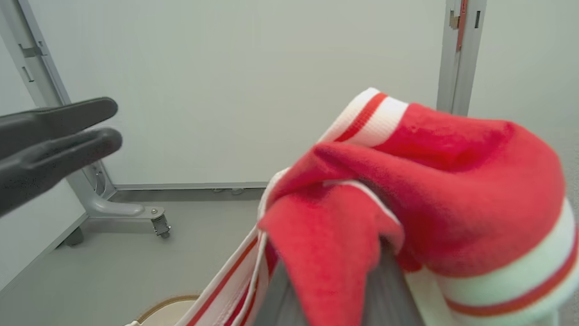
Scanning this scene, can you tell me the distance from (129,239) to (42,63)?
0.487 m

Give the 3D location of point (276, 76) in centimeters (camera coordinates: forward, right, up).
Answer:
(75.7, -3.1, 20.7)

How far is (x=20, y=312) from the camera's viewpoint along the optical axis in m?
0.764

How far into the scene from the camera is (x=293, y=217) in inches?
3.19

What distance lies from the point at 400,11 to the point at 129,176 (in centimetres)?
87.3

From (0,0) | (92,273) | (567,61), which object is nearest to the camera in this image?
(567,61)

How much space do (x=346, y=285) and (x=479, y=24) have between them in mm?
742

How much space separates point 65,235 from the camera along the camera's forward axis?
83.8cm

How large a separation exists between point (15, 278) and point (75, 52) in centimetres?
52.8

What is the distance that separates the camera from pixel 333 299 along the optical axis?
0.064 m

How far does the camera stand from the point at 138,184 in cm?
100.6

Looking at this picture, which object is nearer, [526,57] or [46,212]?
[526,57]

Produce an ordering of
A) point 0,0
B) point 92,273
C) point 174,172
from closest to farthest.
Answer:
point 0,0 → point 92,273 → point 174,172

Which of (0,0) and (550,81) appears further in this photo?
(0,0)

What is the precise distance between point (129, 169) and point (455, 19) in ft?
3.131

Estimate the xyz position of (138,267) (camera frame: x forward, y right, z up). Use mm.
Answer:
(819, -367, -256)

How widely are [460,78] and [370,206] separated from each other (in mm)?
733

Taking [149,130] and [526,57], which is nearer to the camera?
[526,57]

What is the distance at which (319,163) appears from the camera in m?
0.084

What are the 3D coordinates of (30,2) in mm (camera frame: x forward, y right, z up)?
(765, -603, 374)

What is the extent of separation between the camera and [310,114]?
0.790 m

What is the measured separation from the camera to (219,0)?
27.30 inches

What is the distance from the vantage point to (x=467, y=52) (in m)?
0.644
